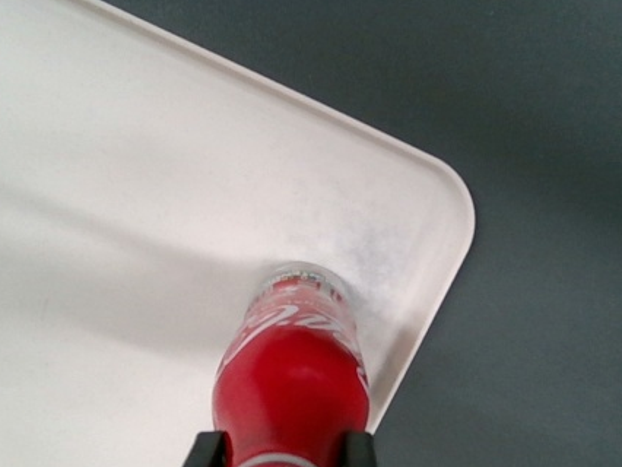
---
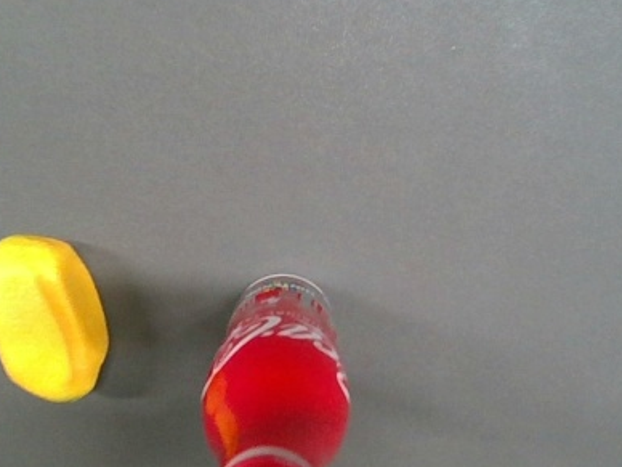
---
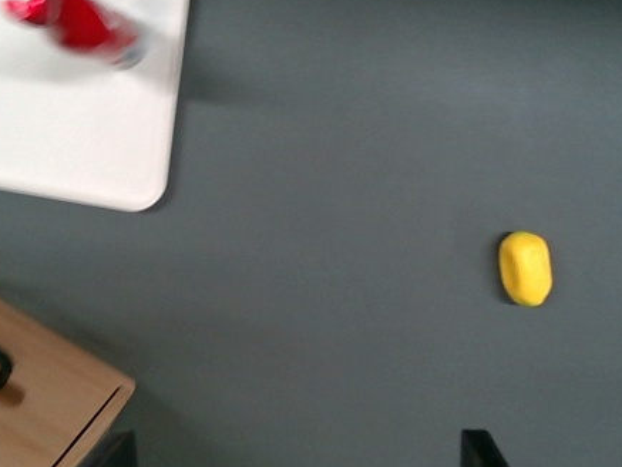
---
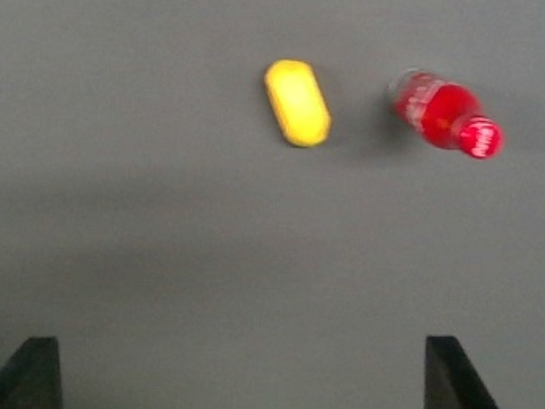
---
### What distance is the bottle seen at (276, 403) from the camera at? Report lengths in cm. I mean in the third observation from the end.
16.4 cm

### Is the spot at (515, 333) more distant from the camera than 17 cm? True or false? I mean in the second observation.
true

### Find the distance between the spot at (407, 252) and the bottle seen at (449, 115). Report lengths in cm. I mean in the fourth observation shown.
22.2 cm

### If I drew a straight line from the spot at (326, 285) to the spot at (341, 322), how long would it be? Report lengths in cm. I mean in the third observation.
4.5 cm

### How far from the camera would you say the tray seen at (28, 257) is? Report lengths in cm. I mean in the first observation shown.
27.7 cm

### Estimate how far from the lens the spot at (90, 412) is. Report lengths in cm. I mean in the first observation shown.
28.8 cm

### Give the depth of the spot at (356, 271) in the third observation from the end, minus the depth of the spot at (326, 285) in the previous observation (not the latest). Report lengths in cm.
-29.1 cm

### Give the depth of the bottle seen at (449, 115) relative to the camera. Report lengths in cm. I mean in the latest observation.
43.8 cm

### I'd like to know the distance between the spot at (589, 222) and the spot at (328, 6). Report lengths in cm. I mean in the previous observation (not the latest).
35.6 cm

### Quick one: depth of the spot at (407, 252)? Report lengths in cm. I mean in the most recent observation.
63.0 cm

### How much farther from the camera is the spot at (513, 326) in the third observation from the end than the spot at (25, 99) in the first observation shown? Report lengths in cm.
4.5 cm

